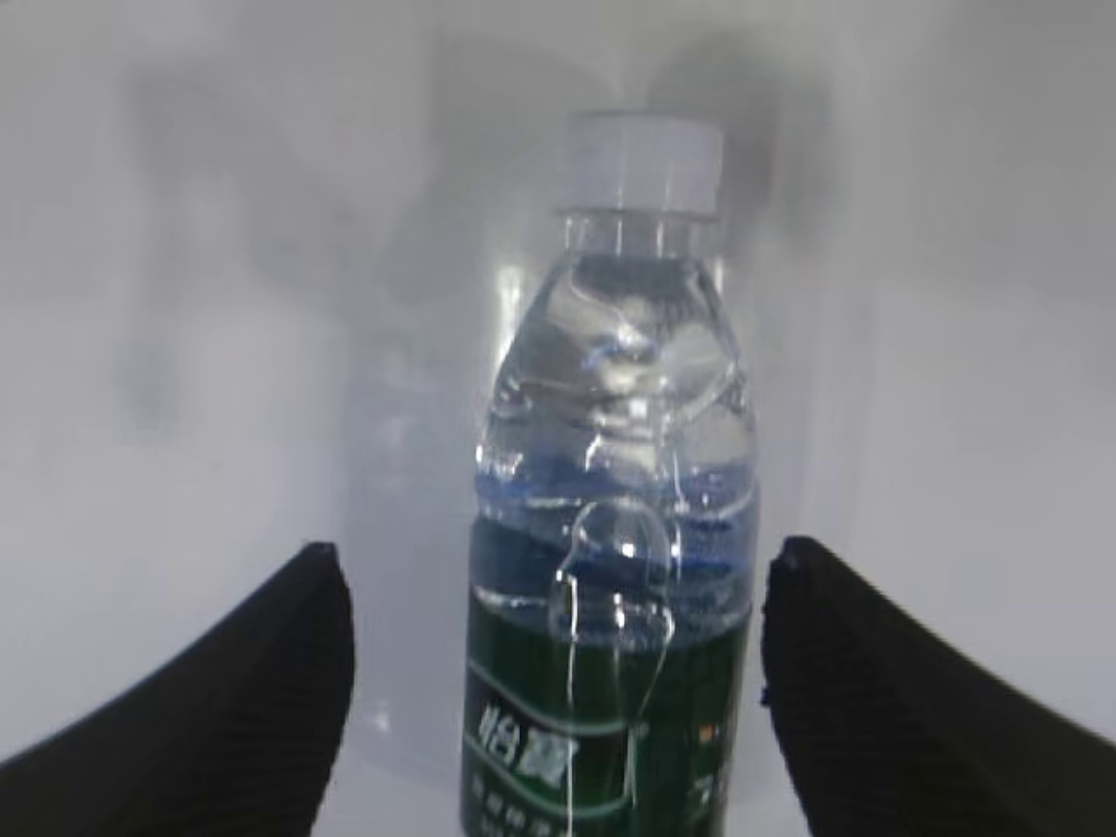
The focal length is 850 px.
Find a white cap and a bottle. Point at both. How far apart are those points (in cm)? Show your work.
White cap: pixel (630, 161), depth ≈ 15.7 cm
Bottle: pixel (614, 544), depth ≈ 16.2 cm
Difference across the image ≈ 7.1 cm
Depth difference = 16.2 - 15.7 = 0.5 cm
Distance = sqrt(difference across the image^2 + depth difference^2) = sqrt(7.1^2 + 0.5^2) = 7.1 cm
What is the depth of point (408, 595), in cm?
22.2
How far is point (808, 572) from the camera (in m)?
0.103
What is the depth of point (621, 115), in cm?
19.5
